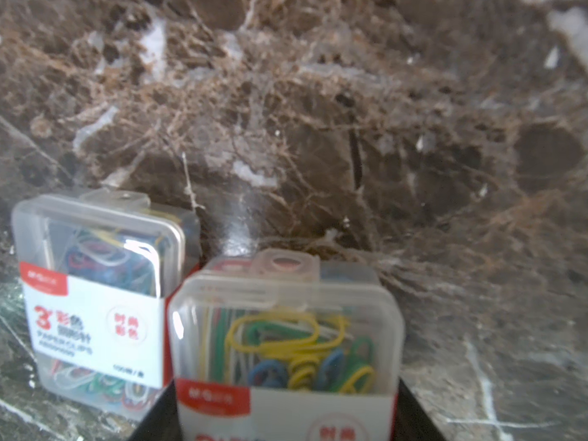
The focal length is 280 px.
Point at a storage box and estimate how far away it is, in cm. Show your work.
Pixel: (297, 371)
Edge pixels: (172, 354), (400, 354)
Size in the image = 400 - 172 = 228 px
Real size ~ 5.0 cm
Distance from the camera = focal length * real size / size in the image = 280 * 5.0 / 228 = 6.1 cm
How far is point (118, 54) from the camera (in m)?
0.088
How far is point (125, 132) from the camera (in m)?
0.095
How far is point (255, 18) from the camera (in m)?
0.078
